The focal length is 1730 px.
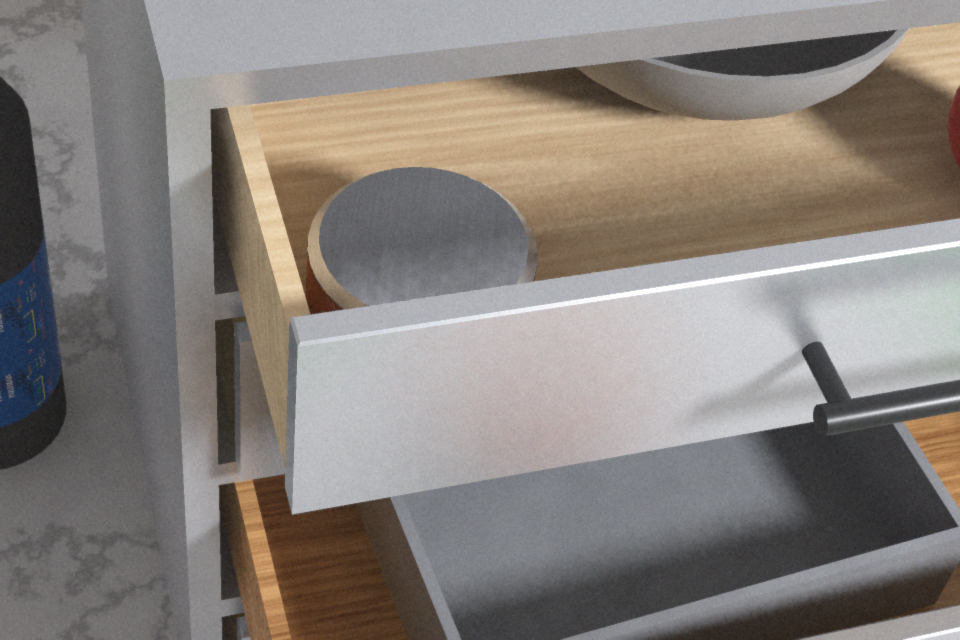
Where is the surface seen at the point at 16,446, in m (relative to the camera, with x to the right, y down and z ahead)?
(-0.268, 0.073, 0.997)

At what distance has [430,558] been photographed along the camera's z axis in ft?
2.76

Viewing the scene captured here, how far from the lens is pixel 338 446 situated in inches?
22.44

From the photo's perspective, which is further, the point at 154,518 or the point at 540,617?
the point at 154,518

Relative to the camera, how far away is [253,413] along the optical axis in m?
0.70

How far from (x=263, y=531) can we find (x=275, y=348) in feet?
0.64

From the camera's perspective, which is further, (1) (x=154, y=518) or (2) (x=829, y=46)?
(1) (x=154, y=518)

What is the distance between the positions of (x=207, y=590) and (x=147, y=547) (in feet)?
0.60

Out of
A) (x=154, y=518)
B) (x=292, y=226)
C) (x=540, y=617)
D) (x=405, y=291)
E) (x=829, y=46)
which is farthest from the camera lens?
(x=154, y=518)

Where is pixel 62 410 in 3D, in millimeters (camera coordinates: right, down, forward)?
(-248, 54, 1025)

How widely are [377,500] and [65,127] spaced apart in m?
0.50

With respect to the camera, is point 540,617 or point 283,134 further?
point 540,617

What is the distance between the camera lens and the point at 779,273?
56.6cm

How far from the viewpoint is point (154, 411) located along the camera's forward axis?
2.800 ft

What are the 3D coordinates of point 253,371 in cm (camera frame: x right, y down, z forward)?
(-8.9, 2.0, 67.8)

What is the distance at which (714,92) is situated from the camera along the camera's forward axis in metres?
0.68

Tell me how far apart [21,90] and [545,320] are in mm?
767

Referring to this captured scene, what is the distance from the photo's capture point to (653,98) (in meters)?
0.70

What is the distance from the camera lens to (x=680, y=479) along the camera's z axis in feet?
2.92

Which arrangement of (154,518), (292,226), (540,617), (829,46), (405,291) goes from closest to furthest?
(405,291) → (292,226) → (829,46) → (540,617) → (154,518)

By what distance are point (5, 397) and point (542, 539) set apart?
32.0 cm

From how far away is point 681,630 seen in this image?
0.77 meters

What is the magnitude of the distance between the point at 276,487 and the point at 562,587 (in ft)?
0.50
